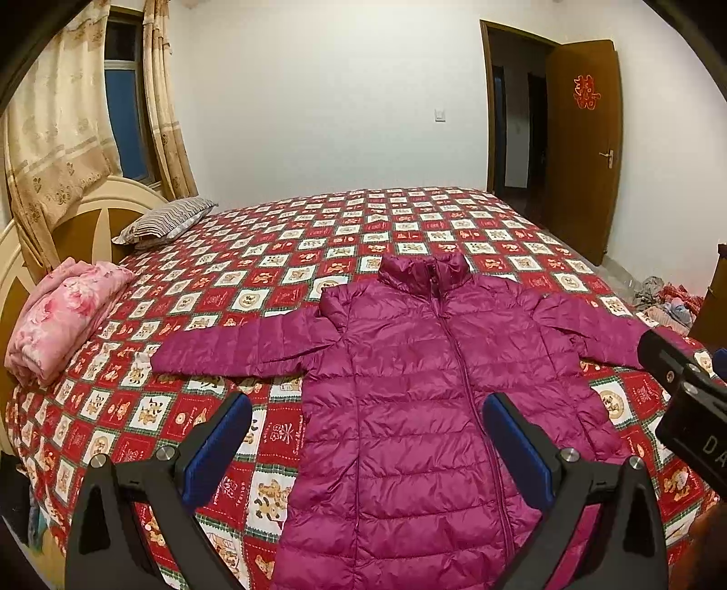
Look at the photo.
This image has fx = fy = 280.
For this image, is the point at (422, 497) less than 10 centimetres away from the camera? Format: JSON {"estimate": false}
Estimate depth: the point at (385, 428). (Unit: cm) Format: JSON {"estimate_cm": 31.0}
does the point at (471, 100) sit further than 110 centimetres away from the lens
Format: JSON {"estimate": true}
